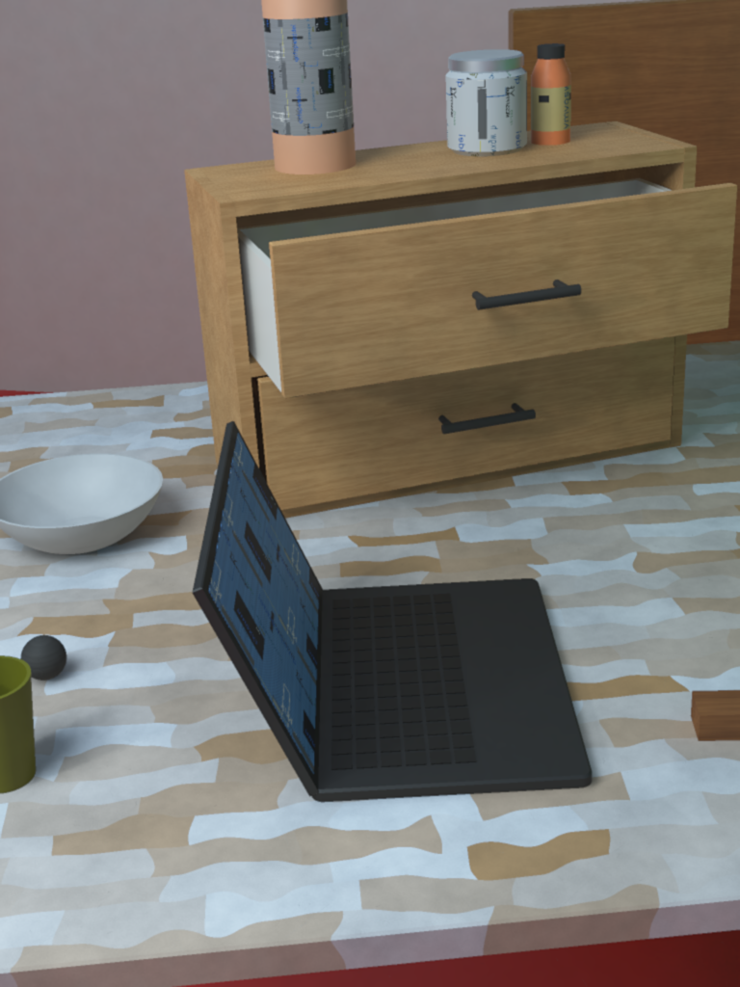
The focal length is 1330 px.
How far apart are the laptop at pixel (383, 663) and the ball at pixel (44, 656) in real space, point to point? 0.29m
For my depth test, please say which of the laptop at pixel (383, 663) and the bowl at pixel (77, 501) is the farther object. the bowl
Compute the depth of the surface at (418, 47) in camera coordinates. 3.74m
